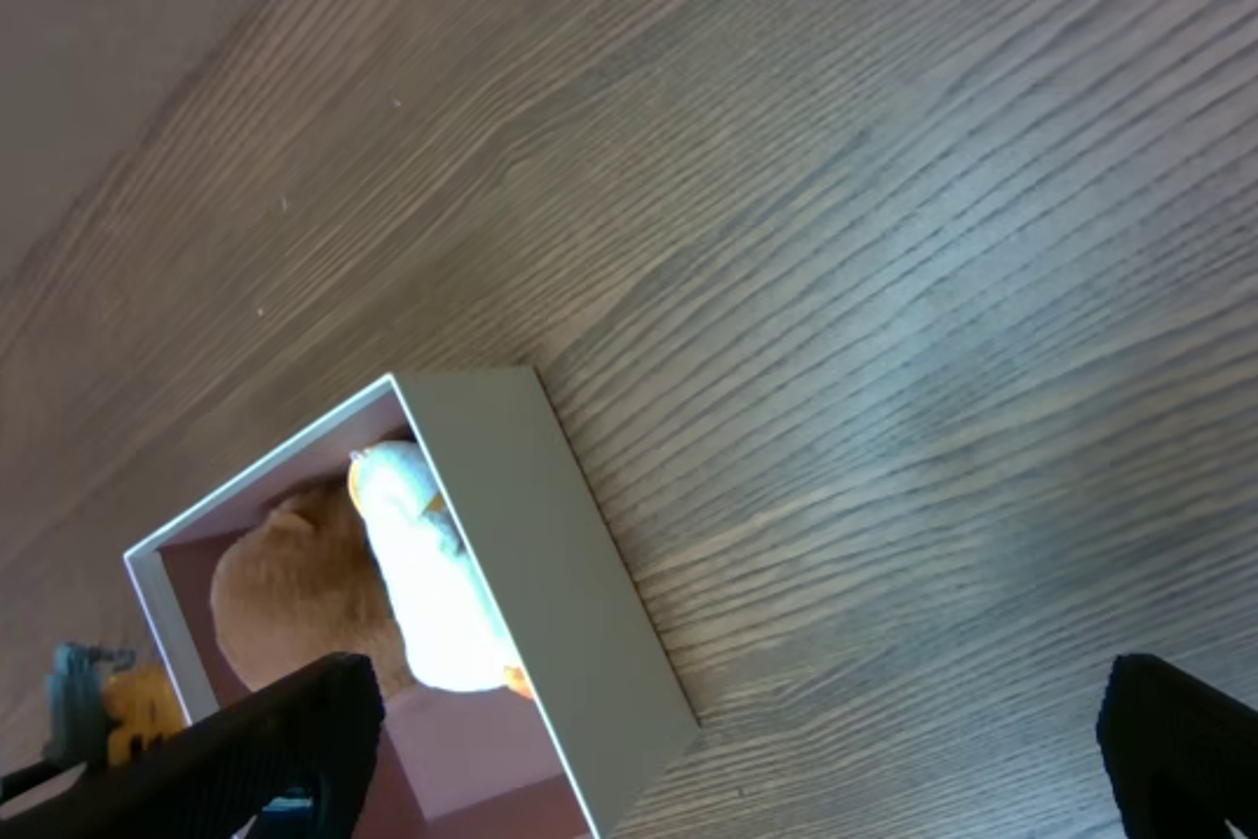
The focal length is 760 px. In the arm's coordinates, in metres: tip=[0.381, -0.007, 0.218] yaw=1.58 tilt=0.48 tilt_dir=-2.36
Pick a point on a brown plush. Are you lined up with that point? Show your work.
Brown plush: at (301, 605)
Where the gripper would land: (922, 458)
Offset right in the picture ≈ -0.260 m
Offset up in the picture ≈ -0.073 m
Picture right, in the arm's axes = (cos(yaw), sin(yaw)) = (cos(1.58), sin(1.58)) = (-0.009, 1.000)
Picture up, in the arm's axes = (-sin(yaw), cos(yaw)) = (-1.000, -0.009)
Move = offset right × picture right + offset up × picture up = -0.260 × (-0.009, 1.000) + (-0.073) × (-1.000, -0.009) = (0.075, -0.259) m
New position = tip + move = (0.381, -0.007) + (0.075, -0.259) = (0.456, -0.266) m
Distance to move = √(0.075² + (-0.259)²) = 0.270 m
Lined up (within 0.02 m)? 0.270 ≥ 0.02, so no
